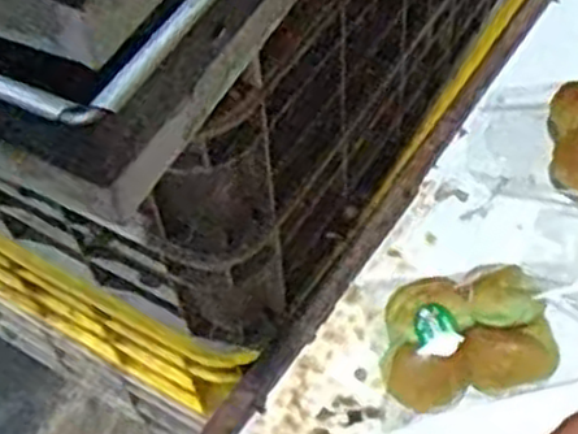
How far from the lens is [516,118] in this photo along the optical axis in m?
0.857

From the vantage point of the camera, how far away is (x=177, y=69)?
33.5cm

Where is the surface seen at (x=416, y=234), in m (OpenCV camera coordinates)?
(0.108, 0.013, 0.798)

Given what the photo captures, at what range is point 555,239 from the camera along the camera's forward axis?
2.505 feet

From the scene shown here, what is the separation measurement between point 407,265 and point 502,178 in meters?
0.122

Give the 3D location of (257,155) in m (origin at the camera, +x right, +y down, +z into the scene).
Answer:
(-0.020, -0.041, 0.608)

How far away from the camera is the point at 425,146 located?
2.772ft

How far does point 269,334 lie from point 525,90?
33.4 centimetres

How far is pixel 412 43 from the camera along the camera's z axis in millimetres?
765

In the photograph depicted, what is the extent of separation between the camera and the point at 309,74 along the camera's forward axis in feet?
2.027

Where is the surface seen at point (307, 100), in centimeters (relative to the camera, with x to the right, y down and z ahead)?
(1.2, -8.0, 63.1)

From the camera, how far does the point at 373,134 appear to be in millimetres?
773

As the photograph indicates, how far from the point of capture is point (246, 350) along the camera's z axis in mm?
742

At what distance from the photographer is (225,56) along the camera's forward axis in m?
0.372
